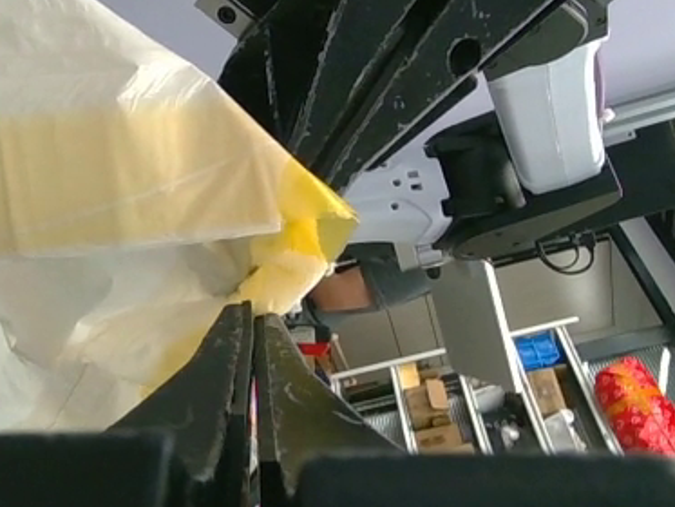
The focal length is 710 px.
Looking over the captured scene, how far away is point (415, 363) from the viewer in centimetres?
437.7

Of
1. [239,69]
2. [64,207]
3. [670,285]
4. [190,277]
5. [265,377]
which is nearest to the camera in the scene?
[265,377]

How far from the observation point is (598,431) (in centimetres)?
403.4

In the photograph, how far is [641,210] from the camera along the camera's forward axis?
98.2 centimetres

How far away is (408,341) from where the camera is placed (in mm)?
4457

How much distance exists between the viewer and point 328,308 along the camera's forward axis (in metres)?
1.703

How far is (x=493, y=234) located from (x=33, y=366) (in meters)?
0.409

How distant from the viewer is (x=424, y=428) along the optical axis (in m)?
4.229

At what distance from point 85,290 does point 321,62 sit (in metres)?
0.076

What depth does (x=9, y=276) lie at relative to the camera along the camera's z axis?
15.6 centimetres

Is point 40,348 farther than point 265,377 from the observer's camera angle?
Yes

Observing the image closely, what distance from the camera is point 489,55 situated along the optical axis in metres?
0.182

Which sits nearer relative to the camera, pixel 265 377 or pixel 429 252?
pixel 265 377

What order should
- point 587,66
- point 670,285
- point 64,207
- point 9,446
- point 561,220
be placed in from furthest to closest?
1. point 670,285
2. point 561,220
3. point 587,66
4. point 64,207
5. point 9,446

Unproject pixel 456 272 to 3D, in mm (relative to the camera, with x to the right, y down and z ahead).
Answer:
(181, 29, 1115)

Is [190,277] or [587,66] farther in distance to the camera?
[587,66]

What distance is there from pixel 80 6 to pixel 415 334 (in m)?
4.413

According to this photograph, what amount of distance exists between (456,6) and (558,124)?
0.271 metres

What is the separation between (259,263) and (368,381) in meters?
4.324

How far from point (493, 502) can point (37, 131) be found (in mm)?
111

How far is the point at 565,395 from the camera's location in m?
4.278

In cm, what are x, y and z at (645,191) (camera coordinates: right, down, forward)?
(40.5, -8.4, 97.4)

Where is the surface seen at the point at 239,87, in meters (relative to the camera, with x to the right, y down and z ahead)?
(-0.029, -0.049, 0.205)
